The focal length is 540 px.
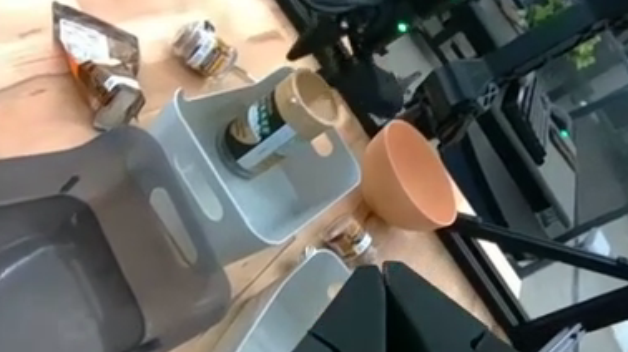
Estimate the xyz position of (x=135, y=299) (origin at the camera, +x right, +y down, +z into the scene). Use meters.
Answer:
(-0.127, 0.088, 0.383)

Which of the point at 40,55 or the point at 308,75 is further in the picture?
the point at 308,75

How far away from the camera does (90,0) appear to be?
496 millimetres

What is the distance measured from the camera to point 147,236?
0.382 metres

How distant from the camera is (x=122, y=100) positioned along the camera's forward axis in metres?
0.419

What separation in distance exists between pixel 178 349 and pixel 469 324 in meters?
0.353

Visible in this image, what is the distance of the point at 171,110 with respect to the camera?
38.5 centimetres

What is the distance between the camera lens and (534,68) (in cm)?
69.8

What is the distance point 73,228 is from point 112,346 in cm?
8.5

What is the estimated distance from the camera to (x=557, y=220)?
47.36 inches

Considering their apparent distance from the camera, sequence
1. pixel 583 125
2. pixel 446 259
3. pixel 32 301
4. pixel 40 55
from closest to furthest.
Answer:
1. pixel 32 301
2. pixel 40 55
3. pixel 446 259
4. pixel 583 125

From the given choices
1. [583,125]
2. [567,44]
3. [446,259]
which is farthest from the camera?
[583,125]

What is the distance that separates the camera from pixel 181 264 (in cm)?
36.6

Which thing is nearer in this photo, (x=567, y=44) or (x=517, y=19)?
(x=567, y=44)

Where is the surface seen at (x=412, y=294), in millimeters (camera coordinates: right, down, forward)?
(16, 20, 88)

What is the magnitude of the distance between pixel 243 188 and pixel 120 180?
0.517 ft

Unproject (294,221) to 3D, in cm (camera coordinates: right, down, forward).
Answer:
(-1.9, 4.7, 55.0)

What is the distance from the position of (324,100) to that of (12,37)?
0.830 ft

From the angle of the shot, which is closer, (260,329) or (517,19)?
(260,329)

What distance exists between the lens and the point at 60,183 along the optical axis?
1.199 feet

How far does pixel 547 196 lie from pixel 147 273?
3.364ft

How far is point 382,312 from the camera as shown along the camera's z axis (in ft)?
0.272

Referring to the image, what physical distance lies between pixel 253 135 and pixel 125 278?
0.171m
